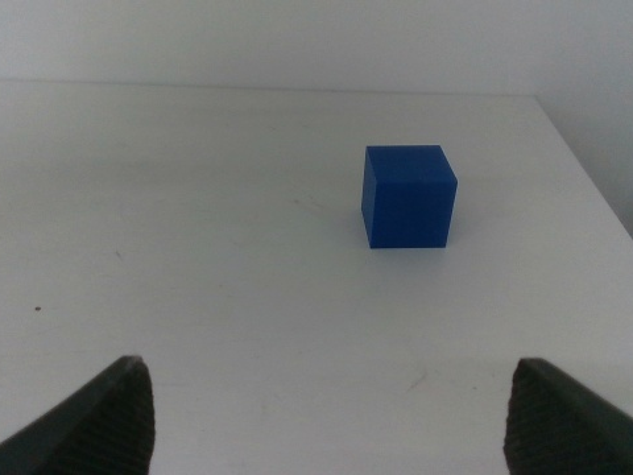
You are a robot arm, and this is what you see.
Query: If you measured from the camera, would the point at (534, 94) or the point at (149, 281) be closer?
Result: point at (149, 281)
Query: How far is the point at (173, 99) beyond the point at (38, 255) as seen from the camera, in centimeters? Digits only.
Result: 21.7
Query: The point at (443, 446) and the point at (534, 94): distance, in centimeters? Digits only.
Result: 45.4
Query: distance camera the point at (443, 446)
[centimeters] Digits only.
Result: 27.6
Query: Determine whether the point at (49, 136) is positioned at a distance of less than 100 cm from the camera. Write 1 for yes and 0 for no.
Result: 1
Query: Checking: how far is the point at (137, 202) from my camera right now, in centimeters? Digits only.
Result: 43.6
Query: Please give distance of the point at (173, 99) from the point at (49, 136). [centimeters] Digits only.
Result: 13.0
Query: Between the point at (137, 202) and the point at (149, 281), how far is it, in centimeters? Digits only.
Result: 9.4
